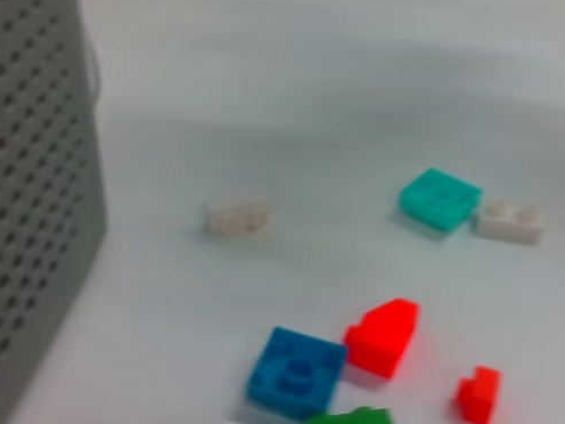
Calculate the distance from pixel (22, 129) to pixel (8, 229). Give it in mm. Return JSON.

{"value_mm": 34}

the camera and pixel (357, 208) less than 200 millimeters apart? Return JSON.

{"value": false}

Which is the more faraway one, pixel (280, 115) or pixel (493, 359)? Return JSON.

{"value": "pixel (280, 115)"}

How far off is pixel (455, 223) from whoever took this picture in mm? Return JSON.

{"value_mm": 350}

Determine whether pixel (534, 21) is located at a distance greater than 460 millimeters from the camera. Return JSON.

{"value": true}

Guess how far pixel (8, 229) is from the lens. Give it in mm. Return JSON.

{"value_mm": 230}

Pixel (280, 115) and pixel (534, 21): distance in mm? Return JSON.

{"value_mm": 265}

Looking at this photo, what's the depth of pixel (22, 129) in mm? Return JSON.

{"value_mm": 232}

